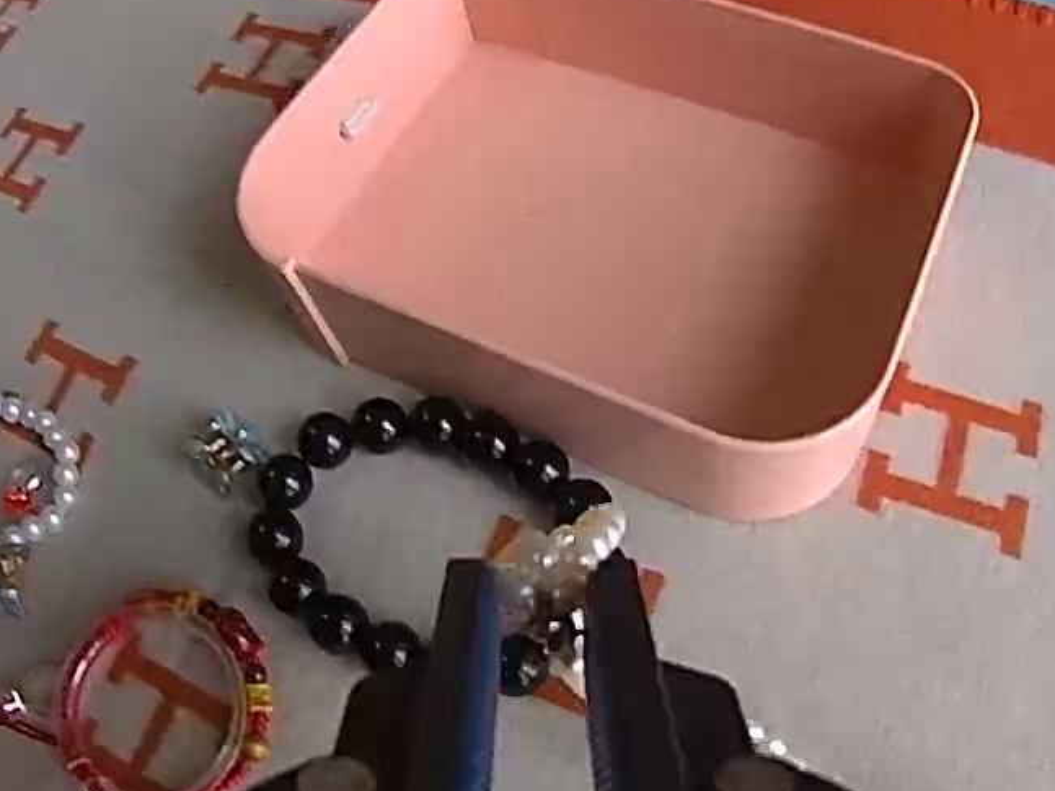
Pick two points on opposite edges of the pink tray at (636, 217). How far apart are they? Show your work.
Physical size ~ 18.3 cm
Opposite edges: (291, 101), (911, 320)
Size in pixels = sqrt((911 - 291)**2 + (320 - 101)**2) = 658 px
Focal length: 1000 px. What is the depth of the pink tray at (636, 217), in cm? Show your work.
Distance = focal length * physical size / size in pixels = 1000 * 18.3 / 658 = 27.8 cm
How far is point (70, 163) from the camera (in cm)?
34.6
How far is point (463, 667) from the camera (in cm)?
9.7
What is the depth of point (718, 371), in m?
0.26
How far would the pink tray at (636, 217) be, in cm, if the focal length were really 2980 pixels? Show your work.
Distance = focal length * physical size / size in pixels = 2980 * 18.3 / 658 = 82.9 cm
